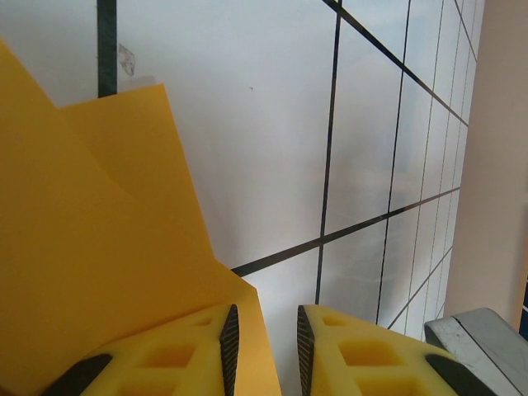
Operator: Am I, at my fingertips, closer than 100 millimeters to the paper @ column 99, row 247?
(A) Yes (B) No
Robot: (A) Yes
